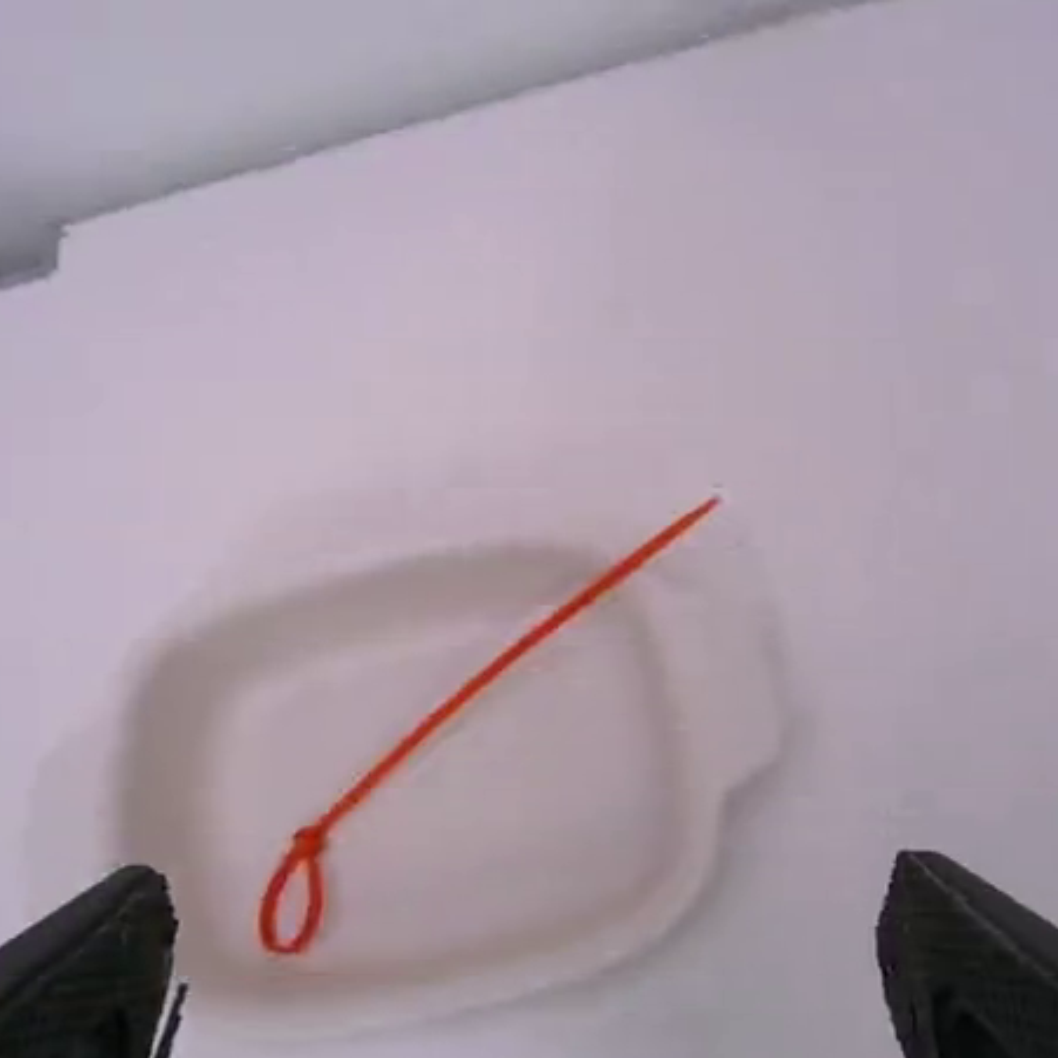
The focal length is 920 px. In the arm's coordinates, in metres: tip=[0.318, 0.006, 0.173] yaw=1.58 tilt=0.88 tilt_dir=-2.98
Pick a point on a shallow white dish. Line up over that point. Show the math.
Shallow white dish: at (545, 838)
Spot straight below the gripper: (657, 953)
Gap right in the picture ≈ -0.034 m
Gap up in the picture ≈ 0.035 m
Picture right, in the arm's axes = (cos(yaw), sin(yaw)) = (cos(1.58), sin(1.58)) = (-0.009, 1.000)
Picture up, in the arm's axes = (-sin(yaw), cos(yaw)) = (-1.000, -0.009)
Move = gap right × picture right + gap up × picture up = -0.034 × (-0.009, 1.000) + 0.035 × (-1.000, -0.009) = (-0.035, -0.034) m
New position = tip + move = (0.318, 0.006) + (-0.035, -0.034) = (0.283, -0.028) m
Length of the move = √((-0.035)² + (-0.034)²) = 0.049 m
Lined up before moving (within 0.02 m)? 0.049 ≥ 0.02, so no
